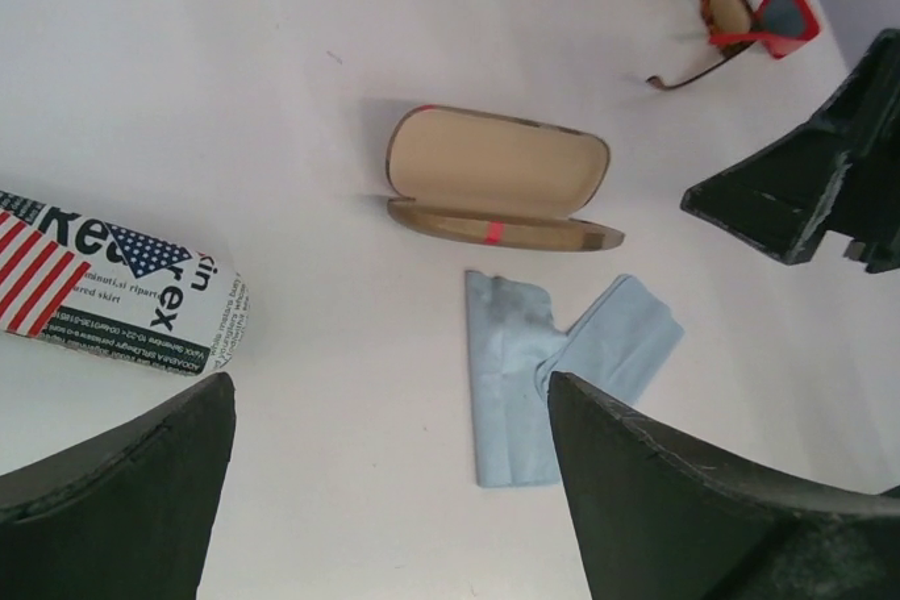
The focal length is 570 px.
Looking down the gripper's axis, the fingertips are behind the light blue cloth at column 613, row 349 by 6 inches.
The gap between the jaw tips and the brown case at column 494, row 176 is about 10 inches.
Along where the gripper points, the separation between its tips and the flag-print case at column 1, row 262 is 4 inches.
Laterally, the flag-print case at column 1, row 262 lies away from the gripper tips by 7 inches left.
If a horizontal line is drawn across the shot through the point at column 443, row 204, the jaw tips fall below it.
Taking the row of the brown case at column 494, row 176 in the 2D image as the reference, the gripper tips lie below it.
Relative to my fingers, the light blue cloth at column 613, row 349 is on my right.
